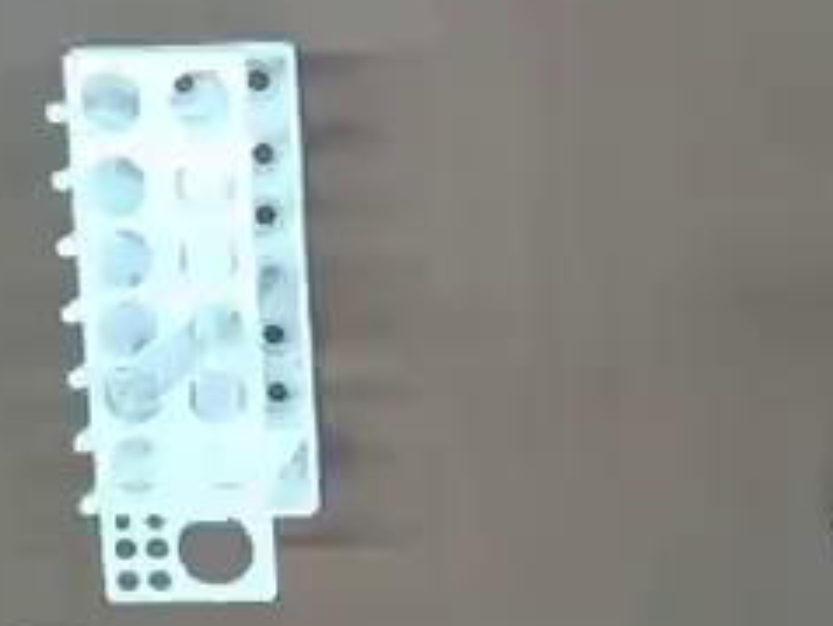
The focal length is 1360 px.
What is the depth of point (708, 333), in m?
0.627
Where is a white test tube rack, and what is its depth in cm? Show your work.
Location: (190, 323)
Edges: (173, 45), (201, 600)
Size in pixels = sqrt((201 - 173)^2 + (600 - 45)^2) = 556 px
Actual size ≈ 22.1 cm
Depth = focal length * actual size / size in pixels = 1360 * 22.1 / 556 = 54.1 cm
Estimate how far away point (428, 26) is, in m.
0.604
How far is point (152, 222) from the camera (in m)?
0.528
